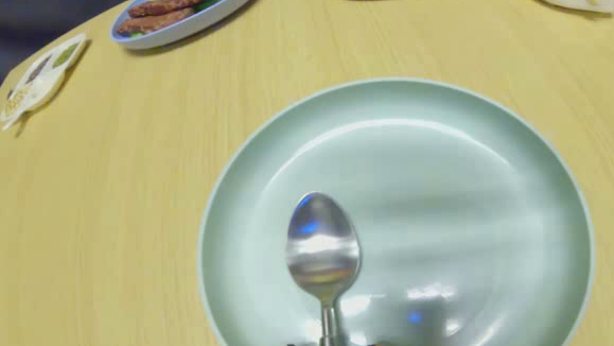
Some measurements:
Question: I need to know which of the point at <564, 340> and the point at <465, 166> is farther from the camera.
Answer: the point at <465, 166>

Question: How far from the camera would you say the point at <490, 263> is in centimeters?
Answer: roughly 15.1 cm

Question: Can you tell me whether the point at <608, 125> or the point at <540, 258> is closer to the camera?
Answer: the point at <540, 258>

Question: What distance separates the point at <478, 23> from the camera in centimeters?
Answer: roughly 25.7 cm

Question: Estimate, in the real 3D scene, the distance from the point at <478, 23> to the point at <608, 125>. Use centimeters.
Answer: roughly 15.5 cm

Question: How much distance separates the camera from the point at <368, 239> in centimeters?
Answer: roughly 17.5 cm

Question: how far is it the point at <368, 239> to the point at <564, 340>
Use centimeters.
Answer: roughly 12.2 cm

